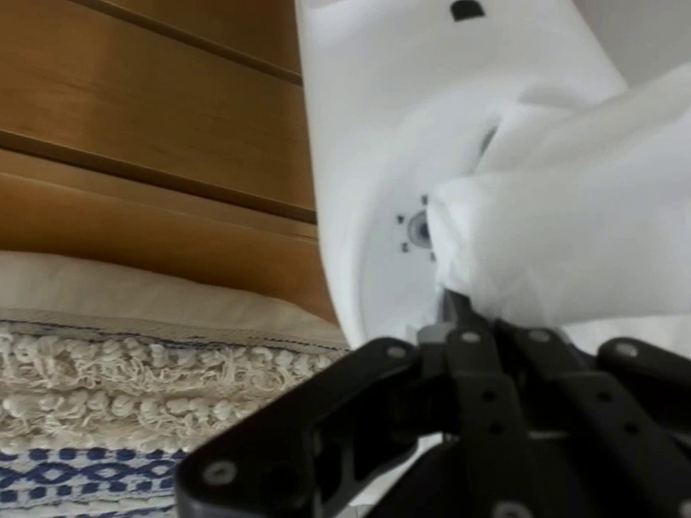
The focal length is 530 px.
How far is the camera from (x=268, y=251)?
1.525ft

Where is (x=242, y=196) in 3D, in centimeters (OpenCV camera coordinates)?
(-8.9, -5.5, 46.5)

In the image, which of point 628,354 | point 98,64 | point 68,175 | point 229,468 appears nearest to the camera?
point 229,468

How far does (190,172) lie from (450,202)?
33.8cm

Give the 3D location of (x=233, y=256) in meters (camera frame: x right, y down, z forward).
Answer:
(-0.096, -0.002, 0.462)

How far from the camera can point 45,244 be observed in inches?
16.55

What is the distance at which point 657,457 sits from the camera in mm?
77

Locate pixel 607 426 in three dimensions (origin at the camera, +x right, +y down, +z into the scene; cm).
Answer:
(4.4, 2.8, 8.6)

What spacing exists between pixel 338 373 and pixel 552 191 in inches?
3.53

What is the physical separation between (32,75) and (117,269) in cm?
17.7

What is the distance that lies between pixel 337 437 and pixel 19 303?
13.55 inches

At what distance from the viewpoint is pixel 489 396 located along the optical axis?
0.315 ft

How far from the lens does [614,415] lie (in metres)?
0.089

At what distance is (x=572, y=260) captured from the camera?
0.521 ft

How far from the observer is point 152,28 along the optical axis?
565 millimetres

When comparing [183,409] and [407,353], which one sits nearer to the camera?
[407,353]

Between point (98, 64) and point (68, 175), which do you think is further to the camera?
point (98, 64)

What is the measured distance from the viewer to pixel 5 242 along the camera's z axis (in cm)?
41.3

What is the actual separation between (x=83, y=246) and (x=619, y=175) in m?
0.397

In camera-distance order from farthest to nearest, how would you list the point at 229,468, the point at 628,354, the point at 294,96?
the point at 294,96, the point at 628,354, the point at 229,468

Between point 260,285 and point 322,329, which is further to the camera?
point 260,285

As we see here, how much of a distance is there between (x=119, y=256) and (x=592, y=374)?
0.412 m

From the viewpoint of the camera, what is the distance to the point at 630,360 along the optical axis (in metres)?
0.113
